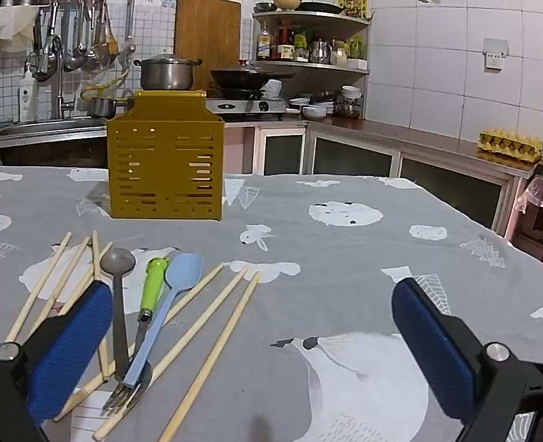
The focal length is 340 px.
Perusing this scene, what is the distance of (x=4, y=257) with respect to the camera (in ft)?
0.931

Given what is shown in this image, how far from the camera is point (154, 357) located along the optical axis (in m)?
0.216

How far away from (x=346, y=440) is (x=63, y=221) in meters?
0.406

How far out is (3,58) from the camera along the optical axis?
1096mm

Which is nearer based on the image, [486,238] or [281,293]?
[281,293]

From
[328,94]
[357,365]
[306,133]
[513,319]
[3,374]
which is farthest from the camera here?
[328,94]

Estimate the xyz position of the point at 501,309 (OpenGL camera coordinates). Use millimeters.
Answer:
(234, -97, -278)

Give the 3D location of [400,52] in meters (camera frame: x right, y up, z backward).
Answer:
(0.797, 0.989, -1.753)

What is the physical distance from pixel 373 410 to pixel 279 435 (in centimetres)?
6.2

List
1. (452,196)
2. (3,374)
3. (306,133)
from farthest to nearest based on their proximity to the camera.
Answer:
(306,133) > (452,196) > (3,374)

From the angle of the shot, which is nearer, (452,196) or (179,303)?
(179,303)

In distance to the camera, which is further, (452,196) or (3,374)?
(452,196)

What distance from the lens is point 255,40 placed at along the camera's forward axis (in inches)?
77.45

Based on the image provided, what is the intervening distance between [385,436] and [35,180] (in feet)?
2.095

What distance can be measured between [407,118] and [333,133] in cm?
60.4

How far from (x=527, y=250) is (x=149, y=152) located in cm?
167.0

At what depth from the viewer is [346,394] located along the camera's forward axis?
20.0cm

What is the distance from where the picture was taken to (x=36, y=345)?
0.216ft

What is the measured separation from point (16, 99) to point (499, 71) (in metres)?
2.455

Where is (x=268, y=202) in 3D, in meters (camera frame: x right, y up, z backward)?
(-0.005, 0.028, -0.519)

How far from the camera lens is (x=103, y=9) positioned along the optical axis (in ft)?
4.239

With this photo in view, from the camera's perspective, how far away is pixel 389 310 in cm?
28.8

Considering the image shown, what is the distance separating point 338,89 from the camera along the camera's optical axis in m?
2.153
